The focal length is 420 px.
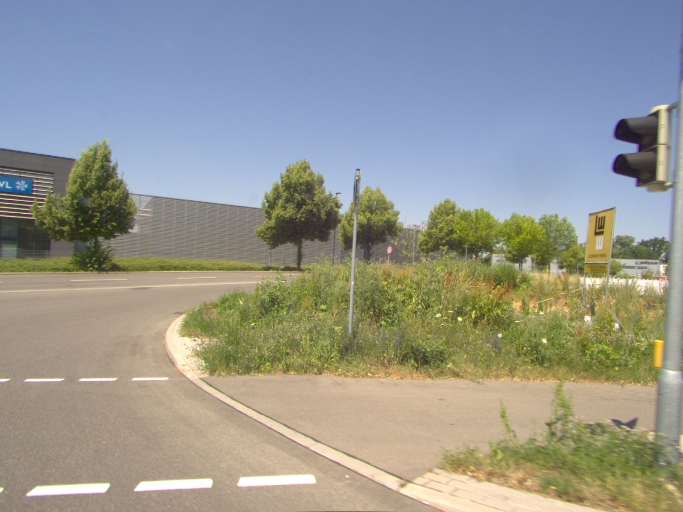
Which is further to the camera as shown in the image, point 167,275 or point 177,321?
point 167,275

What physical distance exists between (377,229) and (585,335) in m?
39.8

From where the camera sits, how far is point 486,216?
2044 inches

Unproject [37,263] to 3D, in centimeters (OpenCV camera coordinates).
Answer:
(-2150, 49, 2988)

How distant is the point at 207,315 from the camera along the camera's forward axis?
1239cm

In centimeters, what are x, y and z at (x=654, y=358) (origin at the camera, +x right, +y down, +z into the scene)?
(574, 180, 758)

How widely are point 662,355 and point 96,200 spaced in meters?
30.6

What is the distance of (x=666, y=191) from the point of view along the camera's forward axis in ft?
10.5

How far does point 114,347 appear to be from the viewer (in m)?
8.21

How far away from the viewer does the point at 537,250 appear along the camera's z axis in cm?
7140

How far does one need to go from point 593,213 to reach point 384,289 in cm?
588

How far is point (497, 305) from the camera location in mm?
8846

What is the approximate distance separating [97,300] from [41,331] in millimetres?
6952

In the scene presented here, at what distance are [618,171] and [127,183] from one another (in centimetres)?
3205

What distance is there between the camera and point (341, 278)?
13.8 metres

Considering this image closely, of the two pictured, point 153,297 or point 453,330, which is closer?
point 453,330

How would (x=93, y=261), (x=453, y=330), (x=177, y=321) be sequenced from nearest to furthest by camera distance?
(x=453, y=330)
(x=177, y=321)
(x=93, y=261)

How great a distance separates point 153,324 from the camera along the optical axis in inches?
448

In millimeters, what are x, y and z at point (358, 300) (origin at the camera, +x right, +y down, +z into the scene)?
(372, 921, 8988)

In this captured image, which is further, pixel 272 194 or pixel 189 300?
pixel 272 194

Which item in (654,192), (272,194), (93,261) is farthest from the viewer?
(272,194)

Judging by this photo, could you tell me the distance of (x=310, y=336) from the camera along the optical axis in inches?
309

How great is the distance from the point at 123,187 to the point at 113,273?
562 centimetres
